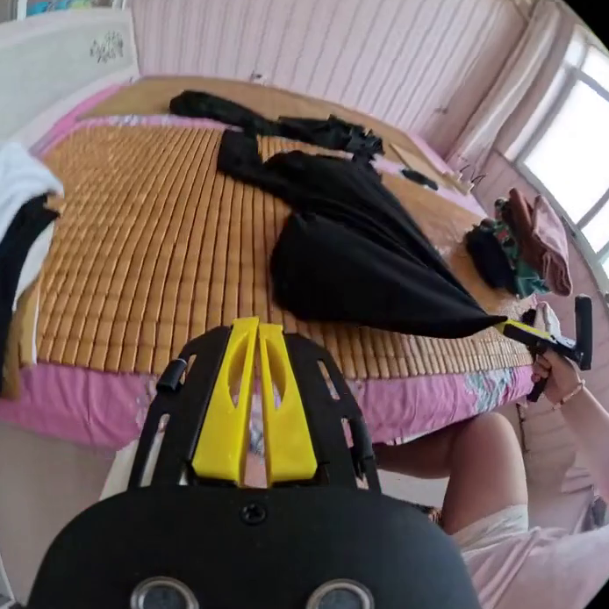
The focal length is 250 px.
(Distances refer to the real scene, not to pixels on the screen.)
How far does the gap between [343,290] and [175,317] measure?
295 millimetres

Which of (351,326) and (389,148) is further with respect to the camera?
(389,148)

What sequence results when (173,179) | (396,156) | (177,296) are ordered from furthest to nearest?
(396,156) > (173,179) > (177,296)

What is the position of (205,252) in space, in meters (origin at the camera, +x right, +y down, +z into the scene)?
(-0.196, -0.108, 0.467)

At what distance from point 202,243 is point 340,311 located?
0.31 m

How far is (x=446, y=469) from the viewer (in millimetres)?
562

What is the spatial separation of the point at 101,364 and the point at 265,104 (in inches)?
60.76

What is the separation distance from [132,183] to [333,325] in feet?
2.05

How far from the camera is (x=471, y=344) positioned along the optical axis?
25.44 inches

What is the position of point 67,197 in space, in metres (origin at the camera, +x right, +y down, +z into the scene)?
(-0.608, -0.304, 0.420)

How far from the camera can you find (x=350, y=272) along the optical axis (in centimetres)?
42.5

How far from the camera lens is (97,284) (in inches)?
13.82

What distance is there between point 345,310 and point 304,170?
43.2 cm

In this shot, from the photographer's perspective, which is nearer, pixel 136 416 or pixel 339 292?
pixel 136 416

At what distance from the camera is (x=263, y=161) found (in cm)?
74.6

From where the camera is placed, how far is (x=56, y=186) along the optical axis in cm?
24.0

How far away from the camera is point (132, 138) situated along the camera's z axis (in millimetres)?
636

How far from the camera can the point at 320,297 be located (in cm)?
44.6

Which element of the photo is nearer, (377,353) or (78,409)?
(78,409)

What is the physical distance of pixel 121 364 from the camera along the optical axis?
0.30 meters

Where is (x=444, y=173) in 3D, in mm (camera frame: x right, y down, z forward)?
(1036, -935, 1522)

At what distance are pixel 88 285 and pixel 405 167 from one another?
1.54 meters

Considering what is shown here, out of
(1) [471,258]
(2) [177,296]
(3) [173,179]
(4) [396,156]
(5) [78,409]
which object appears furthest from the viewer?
(4) [396,156]
